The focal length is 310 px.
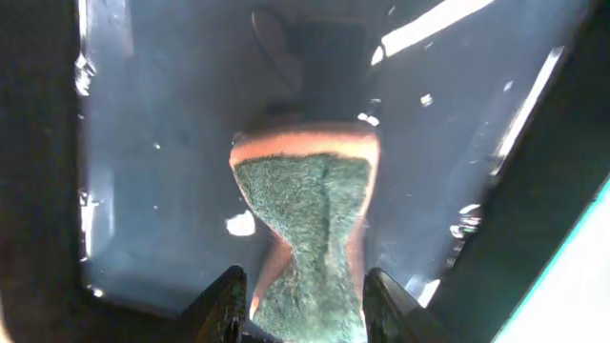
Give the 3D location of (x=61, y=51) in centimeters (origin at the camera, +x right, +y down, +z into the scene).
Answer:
(-9.1, -4.5, 11.4)

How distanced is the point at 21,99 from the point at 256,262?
111 millimetres

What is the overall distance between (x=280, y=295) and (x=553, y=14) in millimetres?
141

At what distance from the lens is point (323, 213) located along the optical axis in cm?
10.6

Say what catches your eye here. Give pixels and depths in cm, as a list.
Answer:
- sponge (305, 199): 10.4 cm

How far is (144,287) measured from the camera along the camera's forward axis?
0.532ft

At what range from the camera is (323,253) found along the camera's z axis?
11.3 cm

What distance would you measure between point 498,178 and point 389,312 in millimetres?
85

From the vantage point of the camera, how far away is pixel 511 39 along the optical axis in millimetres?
107

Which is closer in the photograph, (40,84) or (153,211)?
(40,84)

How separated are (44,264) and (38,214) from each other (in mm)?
26

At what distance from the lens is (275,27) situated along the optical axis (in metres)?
0.111

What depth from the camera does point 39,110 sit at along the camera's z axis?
0.370 ft

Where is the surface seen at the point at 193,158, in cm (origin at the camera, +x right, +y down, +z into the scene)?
(-4.8, -0.6, 13.2)

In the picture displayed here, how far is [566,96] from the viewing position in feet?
0.341

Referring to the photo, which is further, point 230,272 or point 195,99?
point 195,99

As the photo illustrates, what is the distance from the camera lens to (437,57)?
0.111 metres

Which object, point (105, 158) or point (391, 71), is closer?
point (391, 71)
